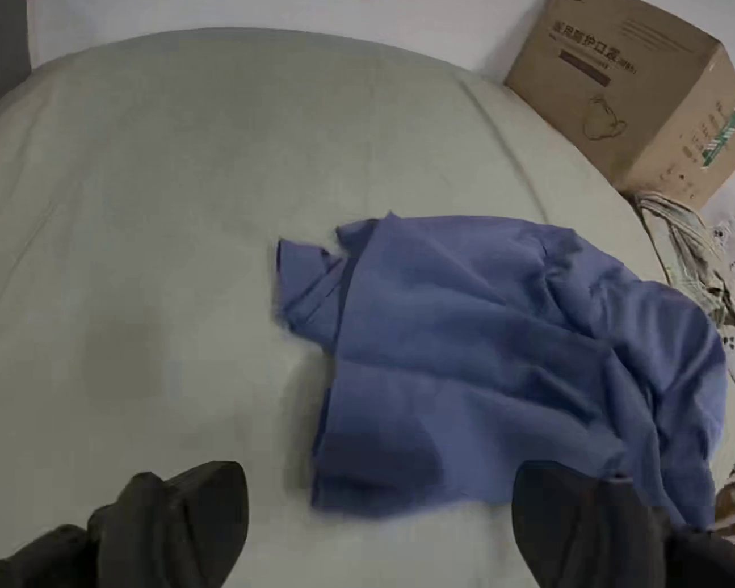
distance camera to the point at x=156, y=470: 10.7 centimetres.
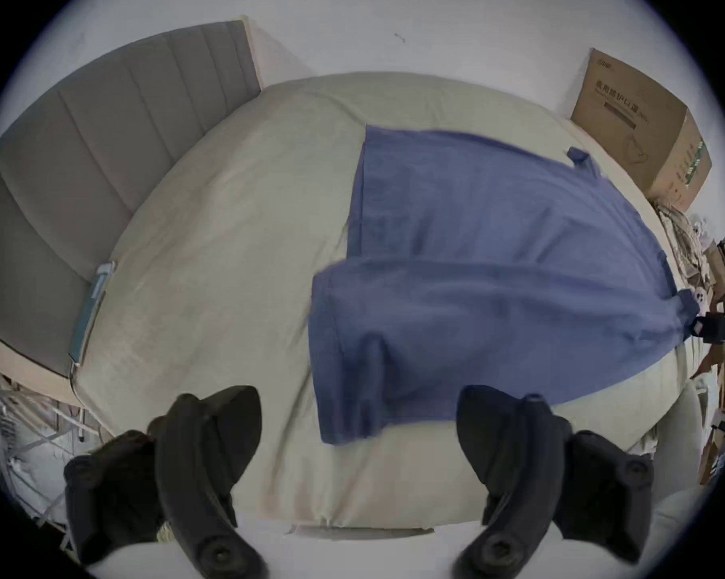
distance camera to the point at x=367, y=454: 12.1 centimetres.
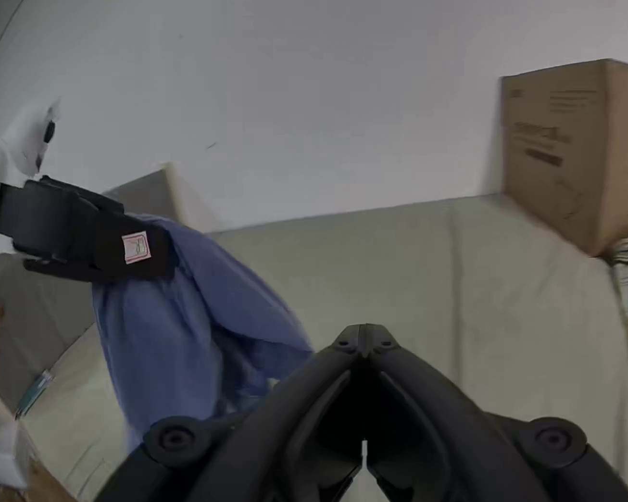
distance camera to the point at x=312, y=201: 114.6 centimetres.
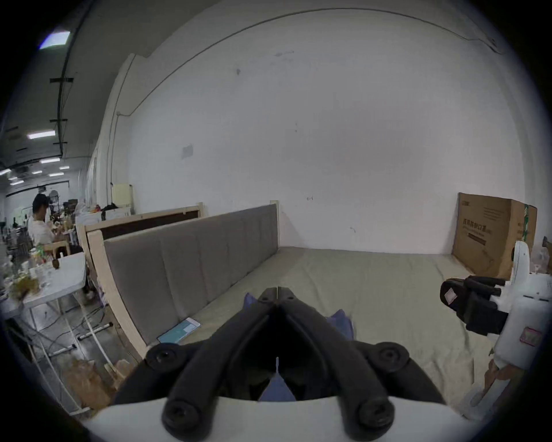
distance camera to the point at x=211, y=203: 159.2 centimetres.
